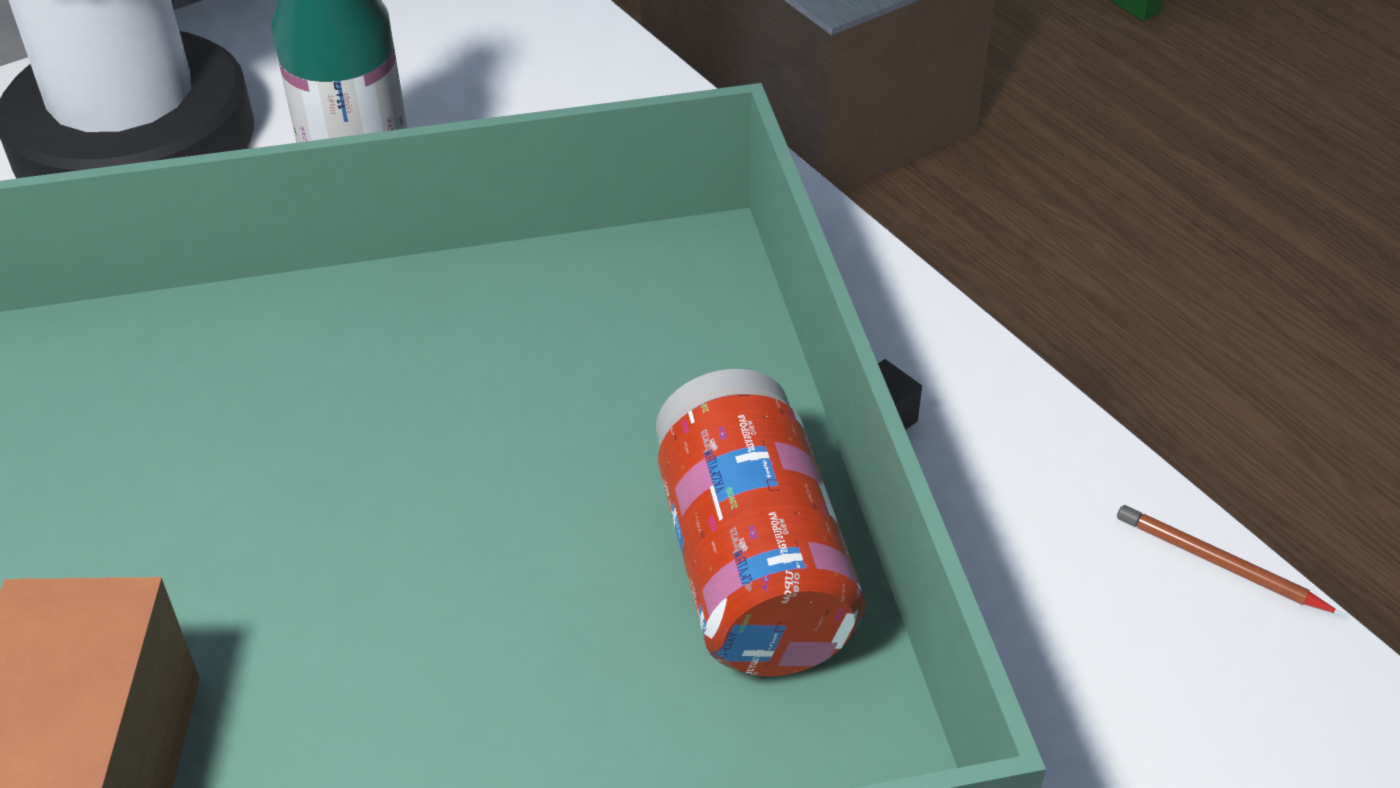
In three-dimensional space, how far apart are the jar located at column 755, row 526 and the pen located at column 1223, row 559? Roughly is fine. They're about 0.21 meters apart.
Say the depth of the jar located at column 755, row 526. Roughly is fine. 0.63 meters from the camera.
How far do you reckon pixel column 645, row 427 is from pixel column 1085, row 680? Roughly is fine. Looks like 0.22 meters.
